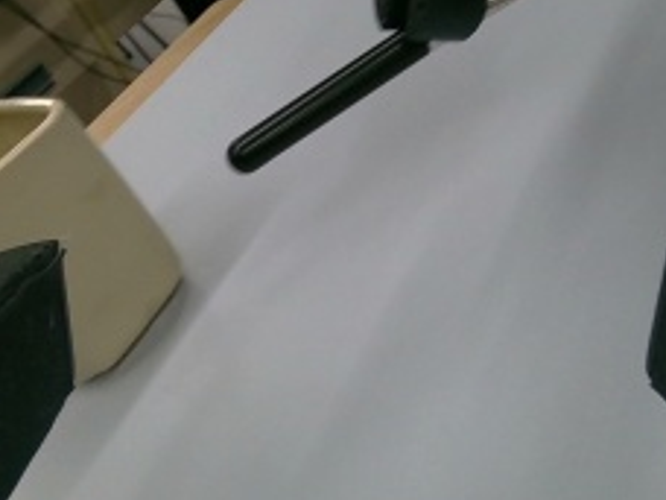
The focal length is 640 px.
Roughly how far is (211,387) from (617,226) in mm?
170

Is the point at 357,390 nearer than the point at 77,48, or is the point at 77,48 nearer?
the point at 357,390

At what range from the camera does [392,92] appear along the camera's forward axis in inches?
14.44

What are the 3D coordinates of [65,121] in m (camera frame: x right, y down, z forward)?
(-0.108, -0.052, 0.248)

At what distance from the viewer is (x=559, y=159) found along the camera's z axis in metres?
0.276

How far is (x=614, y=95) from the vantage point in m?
0.292

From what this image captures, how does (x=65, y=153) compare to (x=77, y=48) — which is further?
(x=77, y=48)

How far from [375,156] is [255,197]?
2.71 inches

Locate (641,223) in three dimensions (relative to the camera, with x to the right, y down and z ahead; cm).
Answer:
(11.2, -1.0, 23.8)

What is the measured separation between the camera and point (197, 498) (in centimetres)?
22.8

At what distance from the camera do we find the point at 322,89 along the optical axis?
0.659 feet

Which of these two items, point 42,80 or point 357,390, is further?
point 42,80

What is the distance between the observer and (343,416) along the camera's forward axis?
0.229 metres

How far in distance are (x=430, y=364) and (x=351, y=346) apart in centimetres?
3.4

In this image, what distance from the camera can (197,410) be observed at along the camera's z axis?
25.6 cm

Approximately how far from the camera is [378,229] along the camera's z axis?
0.952 ft

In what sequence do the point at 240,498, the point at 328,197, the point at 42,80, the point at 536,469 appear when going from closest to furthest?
the point at 536,469
the point at 240,498
the point at 328,197
the point at 42,80

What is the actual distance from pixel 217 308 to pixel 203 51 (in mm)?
308

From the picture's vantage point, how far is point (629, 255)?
0.230m

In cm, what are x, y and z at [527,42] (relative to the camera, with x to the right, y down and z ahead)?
(10.5, -11.3, 34.8)

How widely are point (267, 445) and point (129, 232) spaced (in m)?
0.113

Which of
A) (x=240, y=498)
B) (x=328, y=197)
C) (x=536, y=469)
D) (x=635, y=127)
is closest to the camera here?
(x=536, y=469)

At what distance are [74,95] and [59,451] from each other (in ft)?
4.644
